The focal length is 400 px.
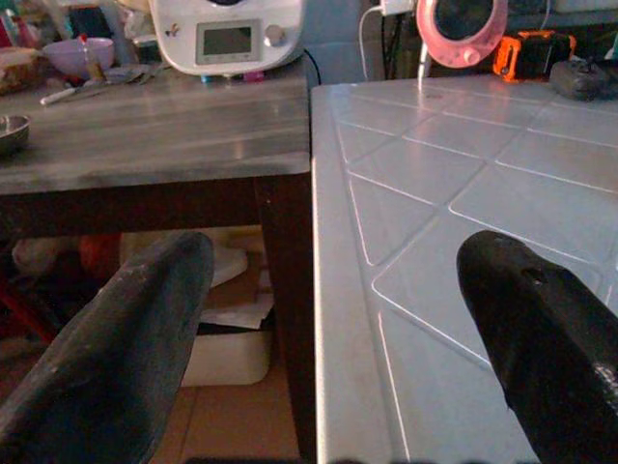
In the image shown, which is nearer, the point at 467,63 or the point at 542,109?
the point at 542,109

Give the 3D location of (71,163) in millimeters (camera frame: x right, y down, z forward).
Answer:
(-259, -72, 419)

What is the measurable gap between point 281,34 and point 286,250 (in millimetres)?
420

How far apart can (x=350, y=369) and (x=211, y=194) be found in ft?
0.95

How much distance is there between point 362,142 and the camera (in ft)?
1.36

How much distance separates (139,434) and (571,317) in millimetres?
74

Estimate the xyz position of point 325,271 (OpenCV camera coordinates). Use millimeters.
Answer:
(8, 24, 232)

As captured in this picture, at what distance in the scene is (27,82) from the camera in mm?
766

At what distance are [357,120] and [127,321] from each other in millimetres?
456

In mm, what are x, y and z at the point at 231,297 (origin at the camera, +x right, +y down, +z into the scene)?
(-181, 149, 877)

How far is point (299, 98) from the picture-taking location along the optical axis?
1.889 feet

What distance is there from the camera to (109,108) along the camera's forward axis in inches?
24.01

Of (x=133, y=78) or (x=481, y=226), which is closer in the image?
(x=481, y=226)

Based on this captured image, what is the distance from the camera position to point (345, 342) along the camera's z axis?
7.27 inches

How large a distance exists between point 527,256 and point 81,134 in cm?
55.7

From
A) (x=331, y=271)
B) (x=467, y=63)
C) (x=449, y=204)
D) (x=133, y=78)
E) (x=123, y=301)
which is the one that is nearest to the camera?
(x=123, y=301)

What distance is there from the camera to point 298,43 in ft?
2.32

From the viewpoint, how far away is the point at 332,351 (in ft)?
0.59

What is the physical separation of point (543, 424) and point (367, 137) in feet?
1.27

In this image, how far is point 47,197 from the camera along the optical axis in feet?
1.34

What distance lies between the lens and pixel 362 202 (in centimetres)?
30.2

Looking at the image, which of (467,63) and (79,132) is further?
(467,63)

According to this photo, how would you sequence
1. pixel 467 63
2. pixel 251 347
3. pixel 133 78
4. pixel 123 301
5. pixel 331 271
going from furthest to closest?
1. pixel 251 347
2. pixel 133 78
3. pixel 467 63
4. pixel 331 271
5. pixel 123 301
